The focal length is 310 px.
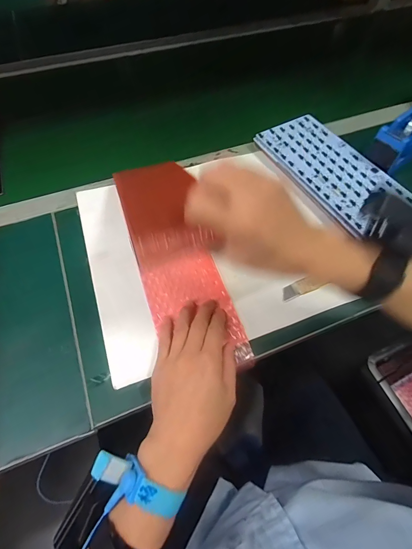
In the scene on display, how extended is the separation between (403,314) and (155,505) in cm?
26.2

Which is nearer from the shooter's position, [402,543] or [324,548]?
[402,543]

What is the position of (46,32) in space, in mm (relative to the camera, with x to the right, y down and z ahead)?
(-454, -692, 819)

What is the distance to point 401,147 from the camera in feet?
1.491

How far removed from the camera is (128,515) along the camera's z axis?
10.98 inches

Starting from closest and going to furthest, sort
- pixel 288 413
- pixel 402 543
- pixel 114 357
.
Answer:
pixel 402 543 < pixel 114 357 < pixel 288 413

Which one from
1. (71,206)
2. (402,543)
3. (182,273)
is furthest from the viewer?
(71,206)

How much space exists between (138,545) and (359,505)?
0.175 meters

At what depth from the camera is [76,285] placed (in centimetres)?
39.6

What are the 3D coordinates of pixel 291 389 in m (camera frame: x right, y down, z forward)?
(0.170, 0.225, 0.657)

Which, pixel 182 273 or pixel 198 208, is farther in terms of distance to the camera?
pixel 182 273

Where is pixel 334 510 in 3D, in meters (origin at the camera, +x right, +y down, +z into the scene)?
(0.103, 0.189, 0.276)

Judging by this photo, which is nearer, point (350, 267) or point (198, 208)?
point (198, 208)

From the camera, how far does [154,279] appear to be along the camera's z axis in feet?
1.329

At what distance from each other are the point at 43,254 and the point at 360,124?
2.504ft

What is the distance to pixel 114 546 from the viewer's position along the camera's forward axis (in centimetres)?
25.9

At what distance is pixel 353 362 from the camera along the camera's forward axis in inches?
28.93

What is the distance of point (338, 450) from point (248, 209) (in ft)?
1.845

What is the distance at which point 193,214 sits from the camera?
0.243m

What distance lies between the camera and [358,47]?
1.029 metres

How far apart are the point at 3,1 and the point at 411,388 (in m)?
2.825

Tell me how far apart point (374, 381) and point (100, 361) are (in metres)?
0.488

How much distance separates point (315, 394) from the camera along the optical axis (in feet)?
2.095
